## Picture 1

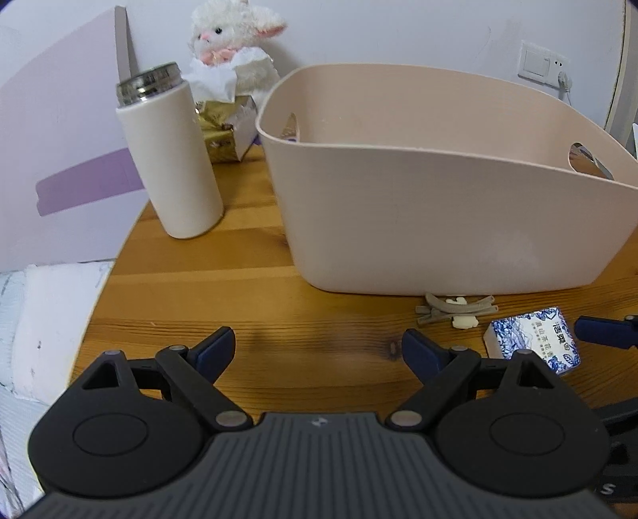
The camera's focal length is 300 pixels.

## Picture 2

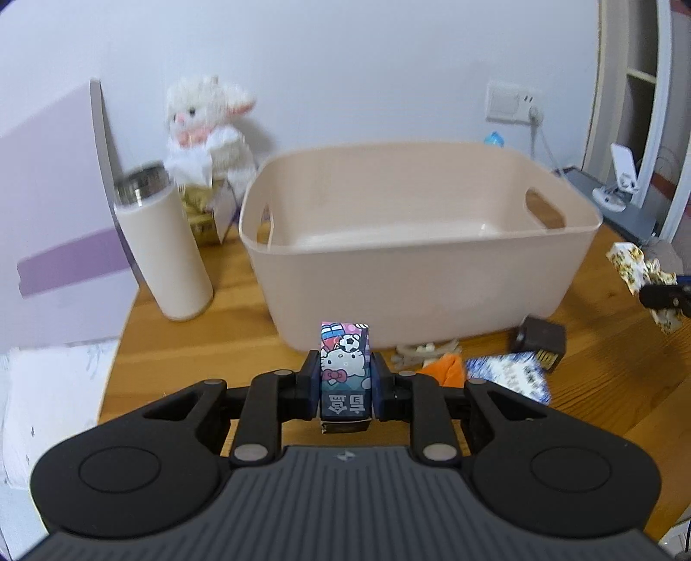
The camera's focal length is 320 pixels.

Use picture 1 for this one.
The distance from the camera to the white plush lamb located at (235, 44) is 34.7 centimetres.
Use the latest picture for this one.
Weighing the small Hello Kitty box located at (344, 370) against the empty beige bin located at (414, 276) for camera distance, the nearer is the small Hello Kitty box.
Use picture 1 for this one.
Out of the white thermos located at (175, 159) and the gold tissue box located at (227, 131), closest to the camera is the white thermos.
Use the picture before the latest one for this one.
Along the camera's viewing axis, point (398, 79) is 25.6 centimetres out.
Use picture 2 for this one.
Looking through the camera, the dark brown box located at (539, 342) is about 22.9 centimetres away.
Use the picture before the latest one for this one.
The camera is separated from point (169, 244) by 26.5 centimetres.
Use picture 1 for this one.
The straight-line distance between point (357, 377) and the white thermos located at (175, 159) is 20.9 centimetres.
